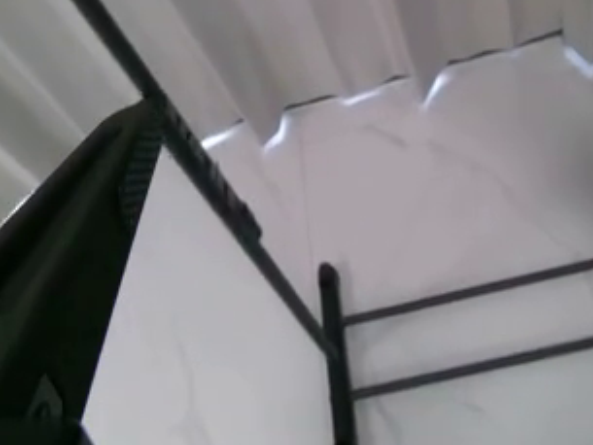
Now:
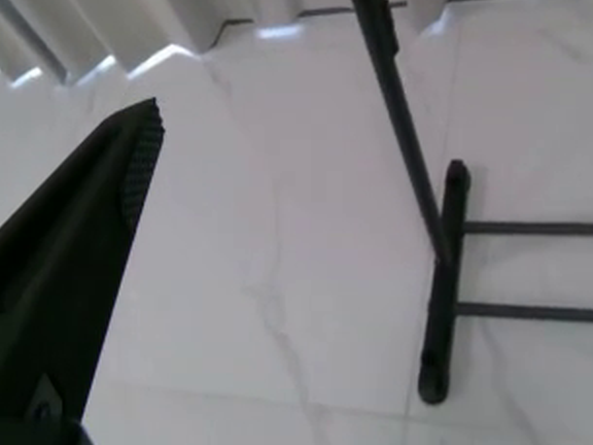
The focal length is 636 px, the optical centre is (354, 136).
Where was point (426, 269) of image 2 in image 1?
[321, 368]
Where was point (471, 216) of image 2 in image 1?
[346, 311]
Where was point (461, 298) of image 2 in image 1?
[355, 385]
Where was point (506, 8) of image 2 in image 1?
[335, 108]
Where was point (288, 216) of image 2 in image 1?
[190, 346]
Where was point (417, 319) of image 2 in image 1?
[323, 413]
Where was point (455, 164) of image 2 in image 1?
[324, 267]
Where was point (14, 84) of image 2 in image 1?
out of view
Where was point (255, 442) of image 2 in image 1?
out of view
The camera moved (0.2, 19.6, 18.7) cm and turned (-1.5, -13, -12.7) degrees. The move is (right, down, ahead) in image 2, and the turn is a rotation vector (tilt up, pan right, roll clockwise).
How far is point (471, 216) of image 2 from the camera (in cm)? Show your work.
Same point in image 1: (346, 311)
Lens distortion: small
With the camera's turn undone = (346, 311) rotated by (1.5, 13, 12.7) degrees = (453, 306)
Parallax in y = 306 - 216 = 90 px
Pixels from centre = 306 - 136 = 170 px
Depth = (focal length · move down - pixels from centre · move ahead) / parallax = (636 · 19.6 - 170 · 18.7) / 90 = (12465.6 - 3179) / 90 = 9286.6 / 90 = 103.2 cm
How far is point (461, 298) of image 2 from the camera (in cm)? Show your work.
Same point in image 1: (355, 385)
Lens distortion: small
With the camera's turn undone = (355, 385) rotated by (1.5, 13, 12.7) degrees = (446, 380)
Parallax in y = 380 - 298 = 82 px
Pixels from centre = 380 - 136 = 244 px
Depth = (focal length · move down - pixels from centre · move ahead) / parallax = (636 · 19.6 - 244 · 18.7) / 82 = (12465.6 - 4562.8) / 82 = 7902.8 / 82 = 96.4 cm
